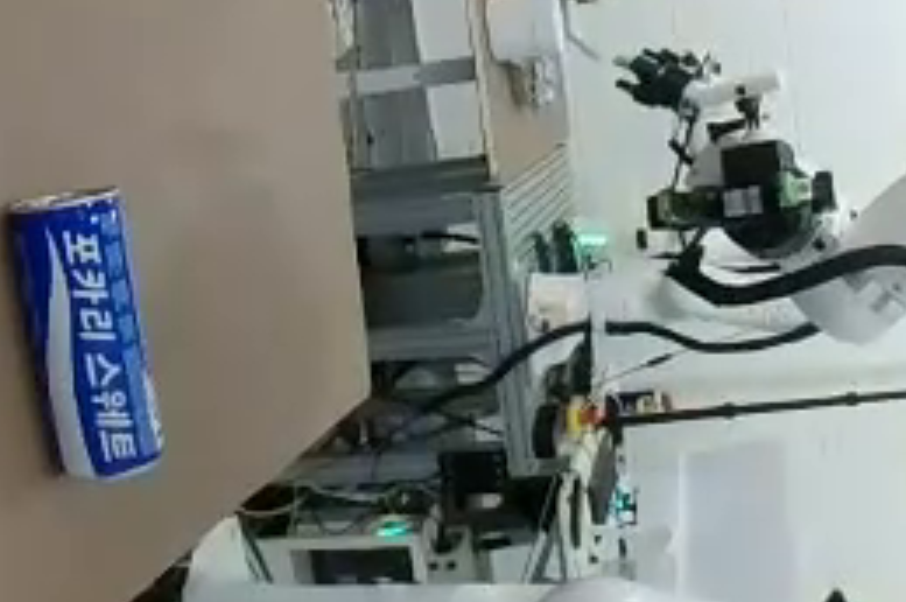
What's the actual width across the can? A rough figure will do. 0.05 metres.
How long is it, the can? A rough figure will do. 0.13 metres.
For this image, determine the depth of the can. A rough figure will do. 0.57 metres.
